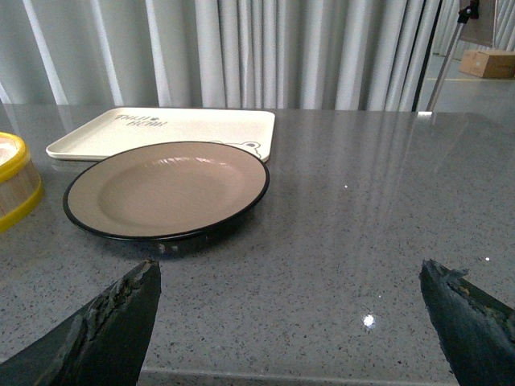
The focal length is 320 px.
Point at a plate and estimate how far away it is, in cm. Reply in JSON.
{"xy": [170, 190], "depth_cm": 39.5}
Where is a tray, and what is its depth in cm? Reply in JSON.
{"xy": [122, 129], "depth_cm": 65.3}
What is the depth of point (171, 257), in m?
0.326
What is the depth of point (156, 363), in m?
0.229
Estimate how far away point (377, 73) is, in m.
0.742
